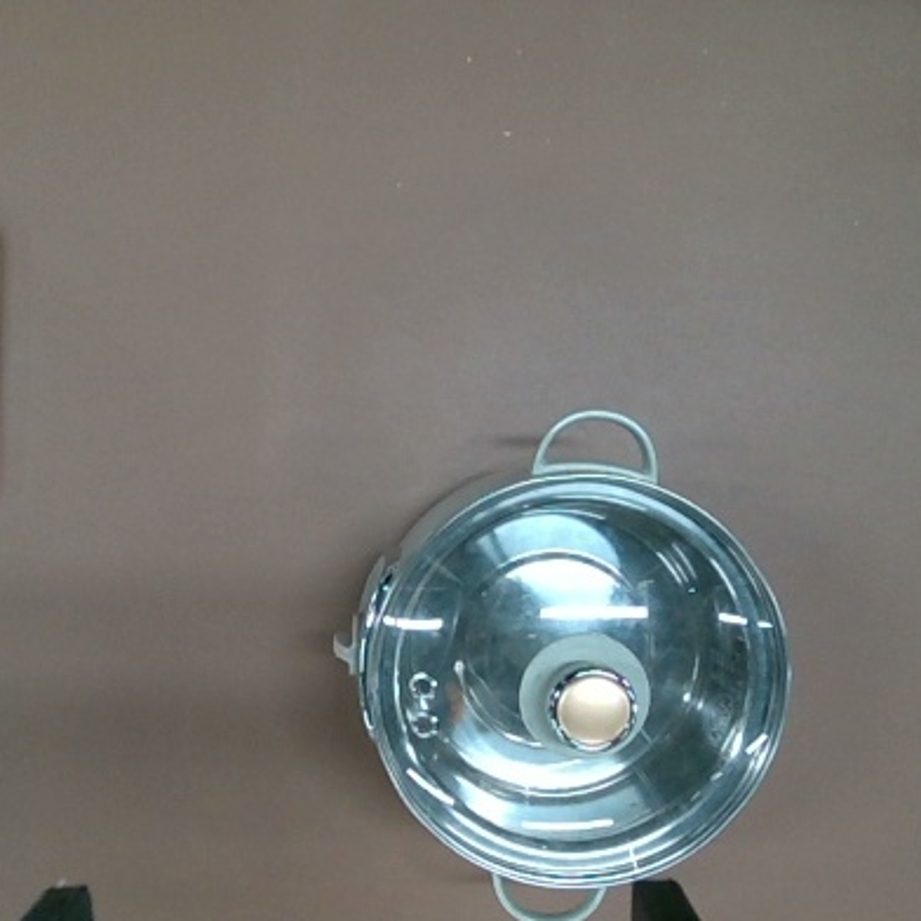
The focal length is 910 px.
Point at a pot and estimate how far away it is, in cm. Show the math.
Pixel: (567, 659)
Edge pixels: (397, 791), (746, 556)
Span in pixels = sqrt((746 - 397)^2 + (791 - 556)^2) = 421 px
Actual span ≈ 23.9 cm
Depth = focal length * actual span / span in pixels = 910 * 23.9 / 421 = 51.7 cm
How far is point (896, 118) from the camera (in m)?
0.61
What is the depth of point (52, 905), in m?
0.14
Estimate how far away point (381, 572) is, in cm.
57.0
